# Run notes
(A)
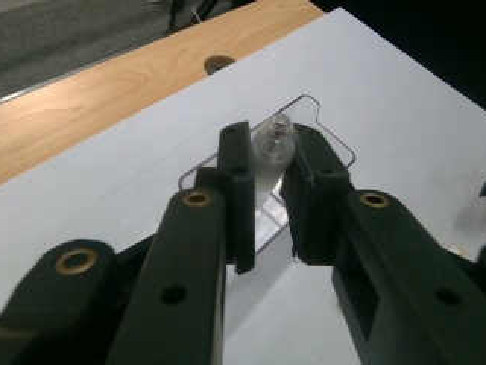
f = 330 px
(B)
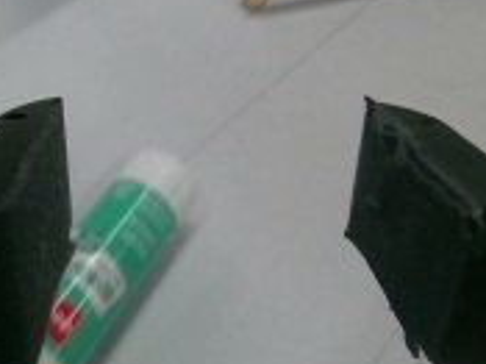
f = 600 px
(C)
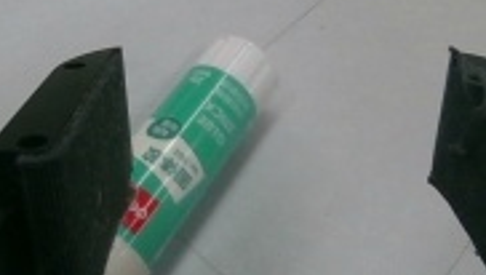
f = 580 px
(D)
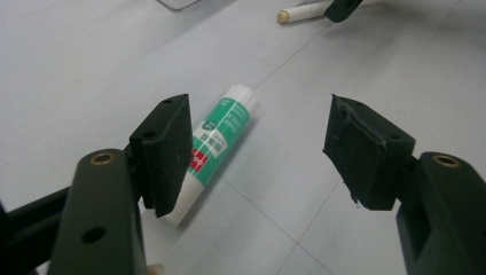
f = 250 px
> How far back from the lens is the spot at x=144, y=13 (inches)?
9.1 inches.
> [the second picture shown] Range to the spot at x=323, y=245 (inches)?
8.3 inches.
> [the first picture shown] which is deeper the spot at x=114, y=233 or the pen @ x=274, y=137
The spot at x=114, y=233.
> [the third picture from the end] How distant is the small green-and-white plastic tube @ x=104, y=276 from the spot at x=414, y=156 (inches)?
3.6 inches.
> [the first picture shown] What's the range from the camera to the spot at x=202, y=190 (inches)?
3.3 inches.
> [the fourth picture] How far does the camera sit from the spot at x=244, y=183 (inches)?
6.3 inches.
